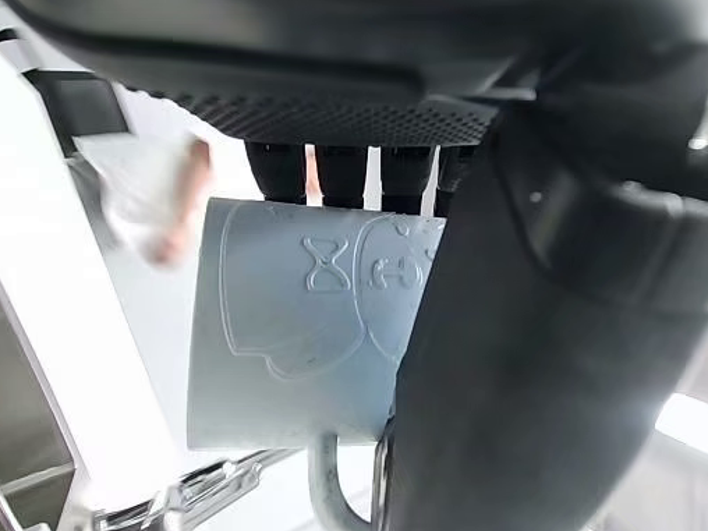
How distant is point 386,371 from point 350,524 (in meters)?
0.034

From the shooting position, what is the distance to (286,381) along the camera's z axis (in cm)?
9.7

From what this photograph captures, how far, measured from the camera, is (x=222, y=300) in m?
0.098

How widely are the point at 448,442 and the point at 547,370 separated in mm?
19

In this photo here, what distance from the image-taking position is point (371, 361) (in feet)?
0.323

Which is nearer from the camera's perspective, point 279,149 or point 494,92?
point 494,92

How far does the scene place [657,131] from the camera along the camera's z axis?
0.044 metres

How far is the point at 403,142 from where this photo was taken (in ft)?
0.267

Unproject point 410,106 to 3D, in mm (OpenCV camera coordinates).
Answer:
(9, -25, 65)

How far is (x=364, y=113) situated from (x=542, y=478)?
62 mm

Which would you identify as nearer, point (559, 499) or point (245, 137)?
point (559, 499)

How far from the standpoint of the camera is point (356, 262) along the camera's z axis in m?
0.106

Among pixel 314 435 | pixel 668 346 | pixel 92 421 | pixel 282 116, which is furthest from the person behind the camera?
pixel 92 421

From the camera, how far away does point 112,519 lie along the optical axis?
421 mm

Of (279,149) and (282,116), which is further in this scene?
(279,149)

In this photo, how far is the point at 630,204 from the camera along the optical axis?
40mm

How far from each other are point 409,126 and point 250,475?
1.582 ft

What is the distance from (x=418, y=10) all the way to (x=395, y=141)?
0.040 meters

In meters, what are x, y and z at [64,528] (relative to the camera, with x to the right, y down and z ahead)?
(-0.253, 0.231, 0.371)

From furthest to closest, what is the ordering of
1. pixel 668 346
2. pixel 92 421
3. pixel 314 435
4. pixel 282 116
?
pixel 92 421 → pixel 314 435 → pixel 282 116 → pixel 668 346

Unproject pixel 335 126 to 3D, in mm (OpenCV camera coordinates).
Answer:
(-3, -26, 78)

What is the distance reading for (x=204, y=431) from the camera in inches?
3.82

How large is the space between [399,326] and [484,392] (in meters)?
0.049
